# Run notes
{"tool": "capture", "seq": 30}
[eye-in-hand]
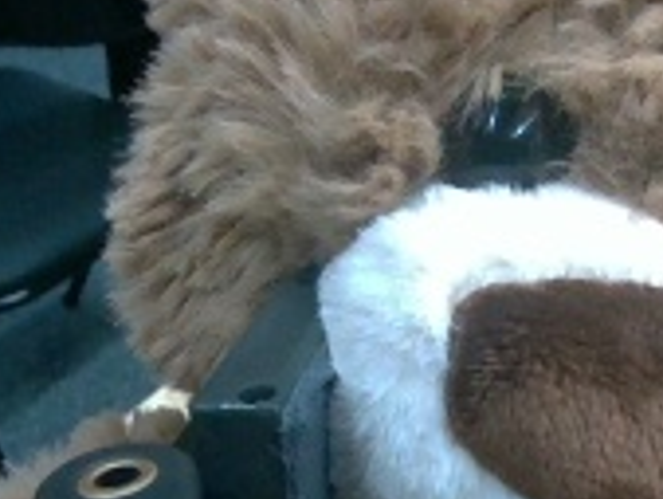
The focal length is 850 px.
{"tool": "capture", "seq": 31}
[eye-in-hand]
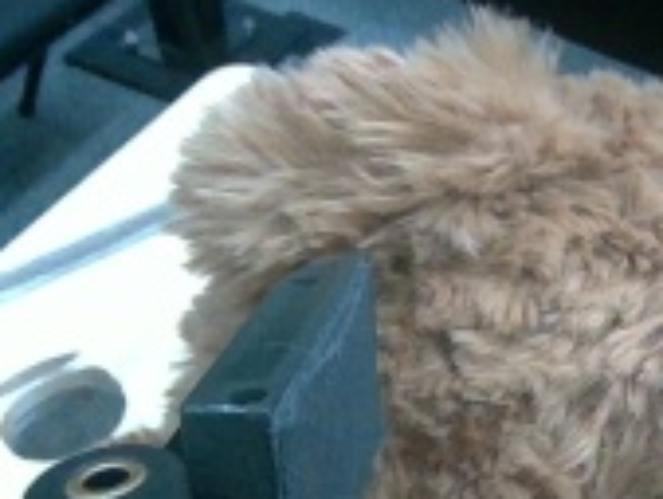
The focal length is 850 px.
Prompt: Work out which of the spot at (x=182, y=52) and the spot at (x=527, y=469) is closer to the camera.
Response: spot at (x=527, y=469)

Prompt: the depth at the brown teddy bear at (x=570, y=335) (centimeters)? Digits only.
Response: 11.3

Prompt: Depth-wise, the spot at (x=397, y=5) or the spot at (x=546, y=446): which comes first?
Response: spot at (x=546, y=446)

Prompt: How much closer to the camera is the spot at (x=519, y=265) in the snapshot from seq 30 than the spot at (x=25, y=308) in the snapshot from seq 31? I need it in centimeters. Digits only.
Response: 34.6

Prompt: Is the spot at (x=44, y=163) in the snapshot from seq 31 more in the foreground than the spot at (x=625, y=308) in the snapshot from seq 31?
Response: no

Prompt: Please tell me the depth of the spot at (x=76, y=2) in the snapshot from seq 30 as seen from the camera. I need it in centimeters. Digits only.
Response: 83.9

